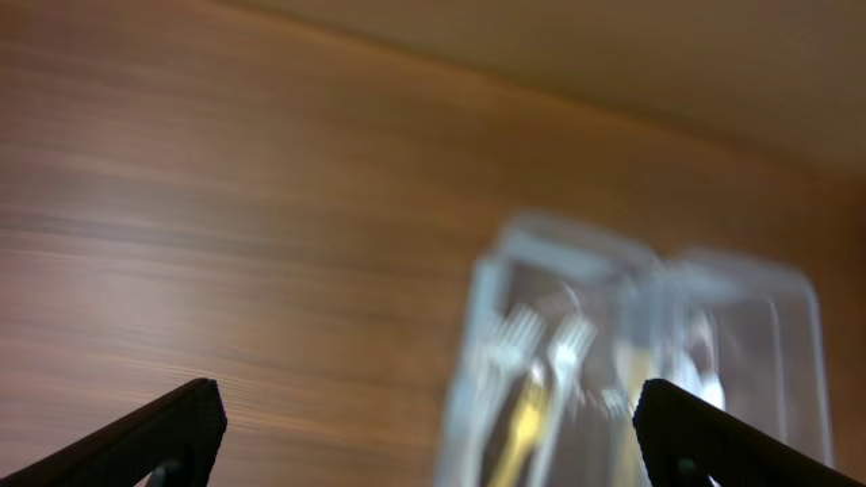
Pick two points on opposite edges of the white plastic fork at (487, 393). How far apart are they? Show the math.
Real span ≈ 13.4 cm
Edges: (465, 445), (525, 306)
Apparent span = √((525 - 465)² + (445 - 306)²) = 151 px
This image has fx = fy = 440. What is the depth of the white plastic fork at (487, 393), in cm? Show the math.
Distance from the camera = focal length × real span / apparent span = 440 × 13.4 / 151 = 39.0 cm
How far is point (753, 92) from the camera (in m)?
0.45
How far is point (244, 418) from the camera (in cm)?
34.6
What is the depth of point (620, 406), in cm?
40.8
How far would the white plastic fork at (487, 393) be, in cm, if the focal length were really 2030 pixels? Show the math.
Distance from the camera = focal length × real span / apparent span = 2030 × 13.4 / 151 = 180.1 cm
